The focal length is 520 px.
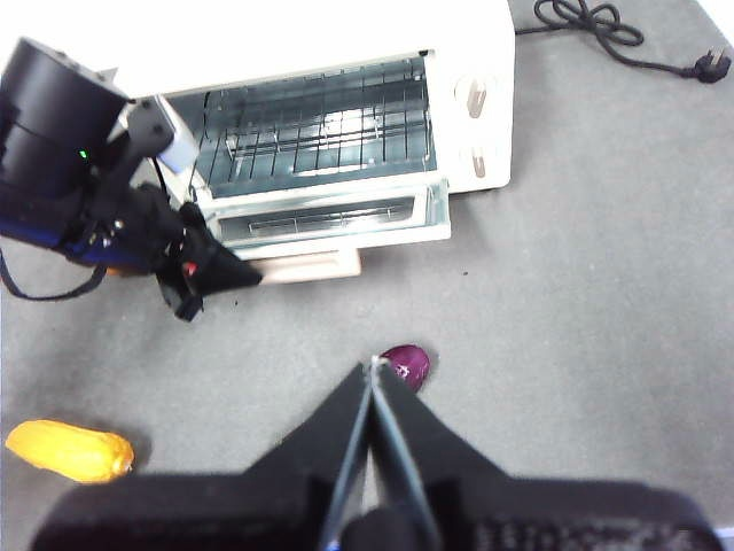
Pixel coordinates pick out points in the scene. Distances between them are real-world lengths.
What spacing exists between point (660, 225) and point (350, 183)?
31.9cm

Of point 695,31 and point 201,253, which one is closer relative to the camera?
point 201,253

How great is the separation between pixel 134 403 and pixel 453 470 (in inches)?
19.96

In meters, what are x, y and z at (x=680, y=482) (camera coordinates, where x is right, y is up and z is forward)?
(0.230, -0.158, 0.392)

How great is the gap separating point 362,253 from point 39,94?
336mm

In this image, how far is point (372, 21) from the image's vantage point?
0.452 metres

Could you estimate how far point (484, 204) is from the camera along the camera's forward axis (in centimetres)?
57.8

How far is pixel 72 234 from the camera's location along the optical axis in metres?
0.334

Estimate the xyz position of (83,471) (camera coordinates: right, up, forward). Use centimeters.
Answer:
(-24.7, -16.6, 43.7)

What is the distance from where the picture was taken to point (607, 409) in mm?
432

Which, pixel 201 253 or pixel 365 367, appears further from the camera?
pixel 201 253

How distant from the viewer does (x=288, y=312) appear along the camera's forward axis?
54.0 cm

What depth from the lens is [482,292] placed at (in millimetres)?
516

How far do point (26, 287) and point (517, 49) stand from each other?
0.704 metres

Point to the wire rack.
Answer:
(311, 121)

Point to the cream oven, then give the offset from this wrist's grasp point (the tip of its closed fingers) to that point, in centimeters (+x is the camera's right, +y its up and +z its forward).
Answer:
(470, 47), offset (7.6, 20.8, 28.5)

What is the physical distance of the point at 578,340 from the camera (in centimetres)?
47.0

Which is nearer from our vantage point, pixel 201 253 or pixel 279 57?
pixel 201 253

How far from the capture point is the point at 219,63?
18.02 inches
